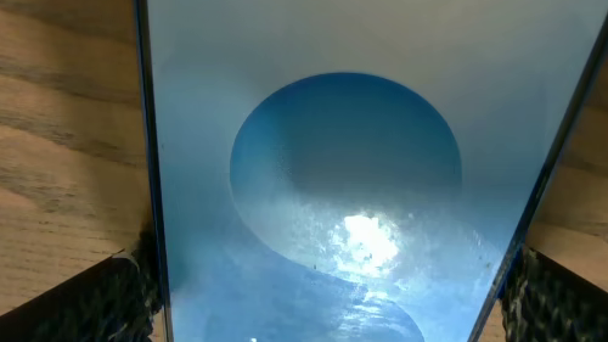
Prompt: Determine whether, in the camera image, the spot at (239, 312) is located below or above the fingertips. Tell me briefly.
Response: In the camera image, the spot at (239, 312) is below the fingertips.

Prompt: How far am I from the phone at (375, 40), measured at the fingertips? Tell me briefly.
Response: The straight-line distance between the gripper tips and the phone at (375, 40) is 5.7 cm.

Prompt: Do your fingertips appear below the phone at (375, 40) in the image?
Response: Yes.

